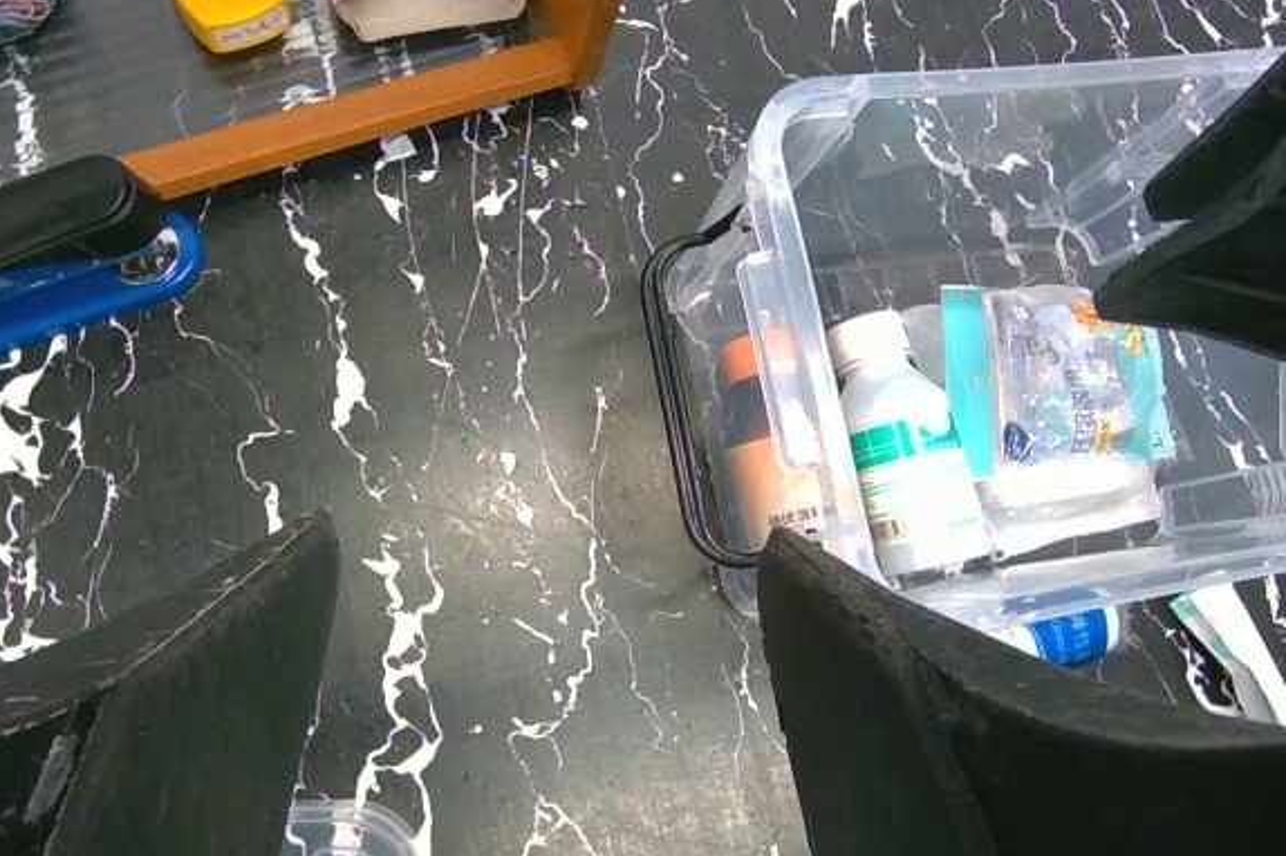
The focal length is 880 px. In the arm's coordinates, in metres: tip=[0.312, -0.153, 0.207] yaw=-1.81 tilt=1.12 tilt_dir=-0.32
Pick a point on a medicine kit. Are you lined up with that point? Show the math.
Medicine kit: pixel (944, 200)
Where the gripper would land if lowered vertically: (471, 604)
Offset right in the image ~ 0.184 m
Offset up in the image ~ 0.160 m
Image right, in the arm's axes = (cos(yaw), sin(yaw)) = (cos(-1.81), sin(-1.81)) = (-0.237, -0.972)
Image up, in the arm's axes = (-sin(yaw), cos(yaw)) = (0.972, -0.237)
Move = offset right * image right + offset up * image up = 0.184 * (-0.237, -0.972) + 0.160 * (0.972, -0.237) = (0.112, -0.217) m
New position = tip + move = (0.312, -0.153) + (0.112, -0.217) = (0.424, -0.370) m
Length of the move = sqrt(0.112**2 + (-0.217)**2) = 0.244 m
Lined up (within 0.02 m)? 0.244 >= 0.02, so no
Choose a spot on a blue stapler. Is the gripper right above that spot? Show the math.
Blue stapler: pixel (72, 245)
Where the gripper would land if lowered vertically: (471, 604)
Offset right in the image ~ -0.139 m
Offset up in the image ~ 0.112 m
Image right, in the arm's axes = (cos(yaw), sin(yaw)) = (cos(-1.81), sin(-1.81)) = (-0.237, -0.972)
Image up, in the arm's axes = (-sin(yaw), cos(yaw)) = (0.972, -0.237)
Move = offset right * image right + offset up * image up = -0.139 * (-0.237, -0.972) + 0.112 * (0.972, -0.237) = (0.142, 0.109) m
New position = tip + move = (0.312, -0.153) + (0.142, 0.109) = (0.454, -0.044) m
Length of the move = sqrt(0.142**2 + 0.109**2) = 0.179 m
Lined up (within 0.02 m)? 0.179 >= 0.02, so no
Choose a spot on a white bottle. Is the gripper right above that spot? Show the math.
White bottle: pixel (915, 476)
Where the gripper would land if lowered vertically: (471, 604)
Offset right in the image ~ 0.158 m
Offset up in the image ~ 0.046 m
Image right, in the arm's axes = (cos(yaw), sin(yaw)) = (cos(-1.81), sin(-1.81)) = (-0.237, -0.972)
Image up, in the arm's axes = (-sin(yaw), cos(yaw)) = (0.972, -0.237)
Move = offset right * image right + offset up * image up = 0.158 * (-0.237, -0.972) + 0.046 * (0.972, -0.237) = (0.007, -0.164) m
New position = tip + move = (0.312, -0.153) + (0.007, -0.164) = (0.319, -0.317) m
Length of the move = sqrt(0.007**2 + (-0.164)**2) = 0.164 m
Lined up (within 0.02 m)? 0.164 >= 0.02, so no
